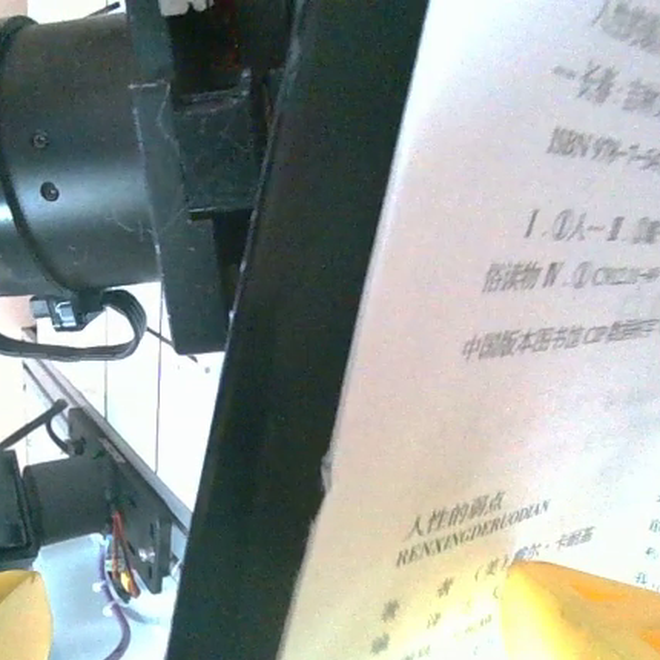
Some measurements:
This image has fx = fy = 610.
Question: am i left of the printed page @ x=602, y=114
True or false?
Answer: true

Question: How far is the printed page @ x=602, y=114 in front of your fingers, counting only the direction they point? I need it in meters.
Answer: About 0.011 meters.

